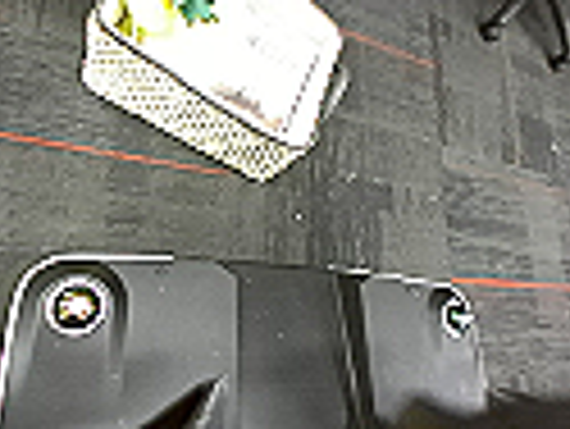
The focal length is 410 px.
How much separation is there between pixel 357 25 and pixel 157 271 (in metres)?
0.93

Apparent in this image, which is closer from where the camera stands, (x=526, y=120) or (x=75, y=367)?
(x=75, y=367)

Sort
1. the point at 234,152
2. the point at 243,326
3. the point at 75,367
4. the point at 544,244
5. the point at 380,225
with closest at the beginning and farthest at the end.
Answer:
the point at 75,367
the point at 243,326
the point at 234,152
the point at 380,225
the point at 544,244

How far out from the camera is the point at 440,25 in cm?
129.4

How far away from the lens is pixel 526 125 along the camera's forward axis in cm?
142.4

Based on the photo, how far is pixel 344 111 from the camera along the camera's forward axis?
1.02 meters

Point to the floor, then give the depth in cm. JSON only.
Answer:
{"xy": [38, 184], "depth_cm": 64.7}

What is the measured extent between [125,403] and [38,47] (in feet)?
2.01

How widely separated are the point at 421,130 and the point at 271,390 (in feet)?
2.88

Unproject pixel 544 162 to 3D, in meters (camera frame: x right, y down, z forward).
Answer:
(0.900, -0.181, 1.433)

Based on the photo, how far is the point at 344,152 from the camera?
98.9 centimetres

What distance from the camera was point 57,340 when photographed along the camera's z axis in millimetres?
390

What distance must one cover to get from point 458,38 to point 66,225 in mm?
1271

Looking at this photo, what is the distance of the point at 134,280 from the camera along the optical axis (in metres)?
0.44

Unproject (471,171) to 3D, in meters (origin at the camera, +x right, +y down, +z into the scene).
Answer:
(0.551, -0.127, 1.217)

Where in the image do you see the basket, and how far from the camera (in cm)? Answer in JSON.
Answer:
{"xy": [230, 70], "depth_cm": 77.8}

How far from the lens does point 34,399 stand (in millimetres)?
369

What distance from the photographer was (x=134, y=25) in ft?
2.06

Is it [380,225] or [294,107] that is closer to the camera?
[294,107]
